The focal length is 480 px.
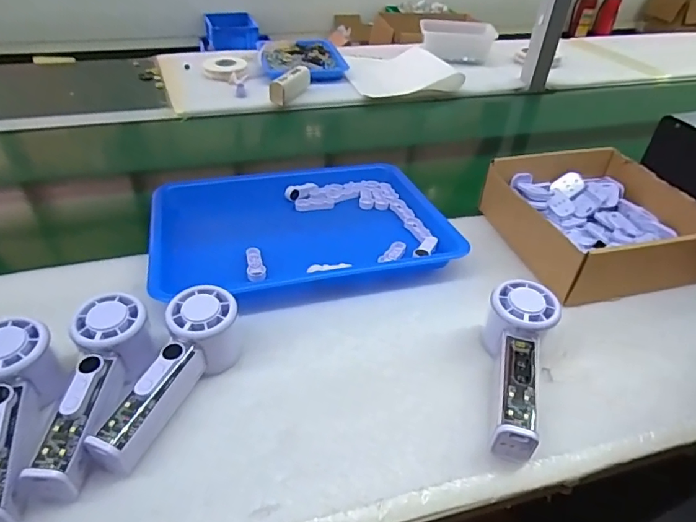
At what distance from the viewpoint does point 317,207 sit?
0.63 metres

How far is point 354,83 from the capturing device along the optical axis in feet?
3.23

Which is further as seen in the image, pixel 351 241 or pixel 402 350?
pixel 351 241

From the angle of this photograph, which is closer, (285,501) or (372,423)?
(285,501)

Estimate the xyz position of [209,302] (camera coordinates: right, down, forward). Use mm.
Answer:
(-116, 35, 401)

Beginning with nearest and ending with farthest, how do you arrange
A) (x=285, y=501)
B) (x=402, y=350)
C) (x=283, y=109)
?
(x=285, y=501)
(x=402, y=350)
(x=283, y=109)

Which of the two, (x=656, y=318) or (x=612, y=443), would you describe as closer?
(x=612, y=443)

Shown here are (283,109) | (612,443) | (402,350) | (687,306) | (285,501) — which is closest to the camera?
(285,501)

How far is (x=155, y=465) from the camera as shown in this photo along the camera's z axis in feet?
1.15

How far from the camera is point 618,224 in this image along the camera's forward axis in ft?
2.01

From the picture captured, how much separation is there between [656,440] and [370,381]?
0.764 ft

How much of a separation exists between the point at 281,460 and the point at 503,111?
3.129 feet

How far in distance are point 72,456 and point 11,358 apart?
3.55 inches

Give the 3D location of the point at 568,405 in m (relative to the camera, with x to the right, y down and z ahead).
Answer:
(0.187, 0.123, 0.415)

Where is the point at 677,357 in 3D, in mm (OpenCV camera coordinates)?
(308, 90, 461)

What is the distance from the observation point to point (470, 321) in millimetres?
484

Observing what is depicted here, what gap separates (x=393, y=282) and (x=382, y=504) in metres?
0.24

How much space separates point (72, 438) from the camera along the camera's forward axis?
326mm

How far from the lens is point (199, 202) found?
1.985ft

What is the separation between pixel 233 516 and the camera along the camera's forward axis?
0.33 metres

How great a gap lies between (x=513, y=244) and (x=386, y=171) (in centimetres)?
19.8

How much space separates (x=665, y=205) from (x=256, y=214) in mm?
495

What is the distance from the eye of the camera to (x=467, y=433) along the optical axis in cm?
38.5
